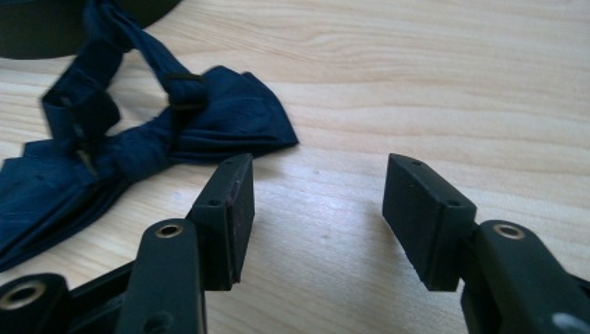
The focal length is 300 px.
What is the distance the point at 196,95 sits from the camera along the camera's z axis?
11.5 cm

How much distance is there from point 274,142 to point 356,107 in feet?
0.142

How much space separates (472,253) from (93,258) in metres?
0.118

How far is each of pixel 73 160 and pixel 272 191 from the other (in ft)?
0.232

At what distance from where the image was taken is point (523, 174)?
122mm

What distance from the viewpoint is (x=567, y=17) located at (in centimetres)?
16.8

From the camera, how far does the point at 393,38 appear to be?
16.3 centimetres

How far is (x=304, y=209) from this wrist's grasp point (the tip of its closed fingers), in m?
0.011

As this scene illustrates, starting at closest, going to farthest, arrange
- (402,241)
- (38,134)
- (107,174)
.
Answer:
(402,241), (107,174), (38,134)

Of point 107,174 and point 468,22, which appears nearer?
point 107,174

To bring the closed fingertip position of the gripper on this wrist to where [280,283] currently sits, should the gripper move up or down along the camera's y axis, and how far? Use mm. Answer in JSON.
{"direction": "down", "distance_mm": 33}

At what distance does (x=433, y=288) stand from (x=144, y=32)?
0.428 ft

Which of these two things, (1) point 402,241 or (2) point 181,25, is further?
(2) point 181,25

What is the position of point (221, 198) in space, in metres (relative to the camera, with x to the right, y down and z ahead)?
(-0.017, 0.007, 0.071)

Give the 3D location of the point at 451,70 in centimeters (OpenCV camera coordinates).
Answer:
(7.9, -4.8, 15.1)

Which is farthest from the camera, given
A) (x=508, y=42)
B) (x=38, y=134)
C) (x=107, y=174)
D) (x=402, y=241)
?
(x=508, y=42)

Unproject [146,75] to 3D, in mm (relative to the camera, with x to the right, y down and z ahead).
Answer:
(-75, -46, 153)

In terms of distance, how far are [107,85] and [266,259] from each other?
11.7 cm

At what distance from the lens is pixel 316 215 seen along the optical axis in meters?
0.114

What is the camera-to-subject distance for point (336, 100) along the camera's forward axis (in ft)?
0.467

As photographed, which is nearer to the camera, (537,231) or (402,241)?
(402,241)

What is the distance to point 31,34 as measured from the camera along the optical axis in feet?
0.485

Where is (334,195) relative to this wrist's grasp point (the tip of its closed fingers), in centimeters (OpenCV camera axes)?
(0.7, 0.5, 0.6)

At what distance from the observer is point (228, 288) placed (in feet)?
0.236

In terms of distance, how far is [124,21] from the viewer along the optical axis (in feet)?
0.389

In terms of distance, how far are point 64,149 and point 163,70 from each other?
4.2cm

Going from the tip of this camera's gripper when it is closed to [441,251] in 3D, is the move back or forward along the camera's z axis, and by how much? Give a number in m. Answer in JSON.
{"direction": "back", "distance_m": 0.041}
